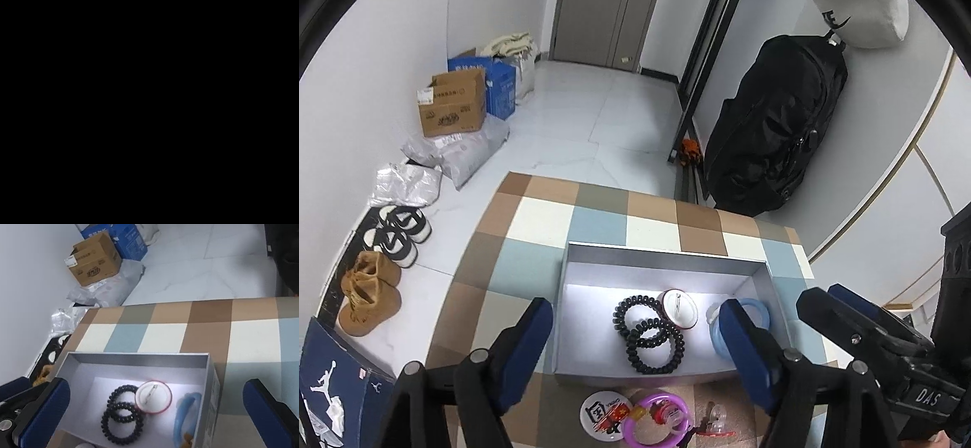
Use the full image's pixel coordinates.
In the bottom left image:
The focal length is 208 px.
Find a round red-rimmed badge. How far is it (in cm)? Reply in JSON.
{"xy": [153, 397], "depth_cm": 22.4}
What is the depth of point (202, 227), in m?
1.460
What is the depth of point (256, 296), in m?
0.827
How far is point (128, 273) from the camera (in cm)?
117.8
